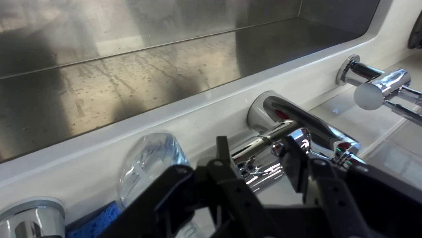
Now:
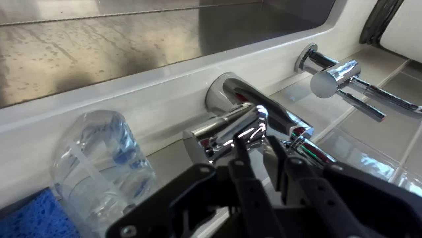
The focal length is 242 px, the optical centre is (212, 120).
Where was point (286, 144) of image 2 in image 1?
[332, 161]
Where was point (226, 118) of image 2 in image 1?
[268, 136]
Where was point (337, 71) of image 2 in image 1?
[383, 82]
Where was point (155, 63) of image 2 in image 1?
[199, 88]
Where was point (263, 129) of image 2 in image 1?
[306, 145]
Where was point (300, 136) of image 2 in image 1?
[346, 152]
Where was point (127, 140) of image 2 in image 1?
[178, 157]
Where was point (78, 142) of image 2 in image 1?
[139, 161]
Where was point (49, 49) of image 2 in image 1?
[112, 81]
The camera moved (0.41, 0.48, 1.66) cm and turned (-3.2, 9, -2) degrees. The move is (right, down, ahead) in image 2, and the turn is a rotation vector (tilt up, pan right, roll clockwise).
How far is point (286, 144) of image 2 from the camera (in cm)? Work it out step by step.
In image 1: (332, 161)
Lens distortion: small
Corrected for the turn = (332, 161) rotated by (3.2, -9, 2) degrees = (286, 148)
Shift in y = 148 - 144 = 4 px, too small to triangulate
Depth ≈ 23.0 cm
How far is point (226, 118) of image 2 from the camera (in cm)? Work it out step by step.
In image 1: (268, 136)
Lens distortion: small
Corrected for the turn = (268, 136) rotated by (3.2, -9, 2) degrees = (229, 123)
Shift in y = 123 - 118 = 5 px, too small to triangulate
Depth ≈ 22.4 cm
